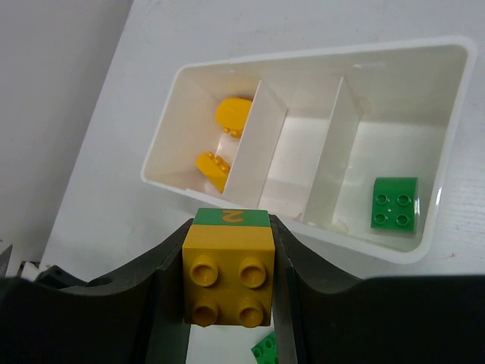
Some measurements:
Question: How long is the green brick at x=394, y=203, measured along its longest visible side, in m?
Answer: 0.045 m.

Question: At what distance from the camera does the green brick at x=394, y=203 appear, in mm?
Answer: 238 mm.

